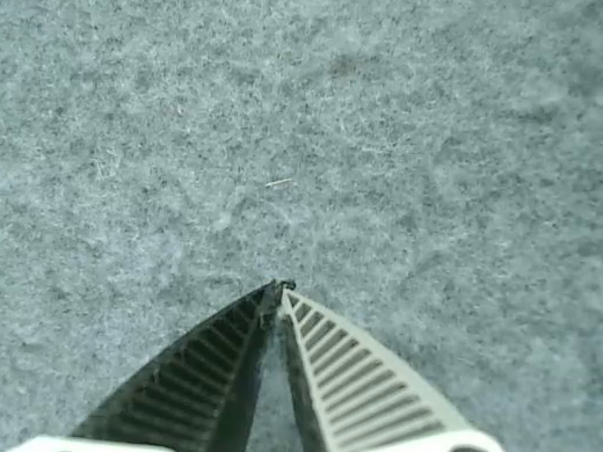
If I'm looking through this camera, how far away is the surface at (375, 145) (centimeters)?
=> Roughly 13.8 cm.
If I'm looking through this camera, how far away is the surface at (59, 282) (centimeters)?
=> Roughly 14.8 cm.
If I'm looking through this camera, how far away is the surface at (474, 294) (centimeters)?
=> Roughly 13.2 cm.
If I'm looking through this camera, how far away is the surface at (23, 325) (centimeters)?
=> Roughly 14.9 cm.
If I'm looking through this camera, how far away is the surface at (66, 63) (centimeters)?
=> Roughly 15.5 cm.
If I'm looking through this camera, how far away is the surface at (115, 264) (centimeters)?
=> Roughly 14.6 cm.
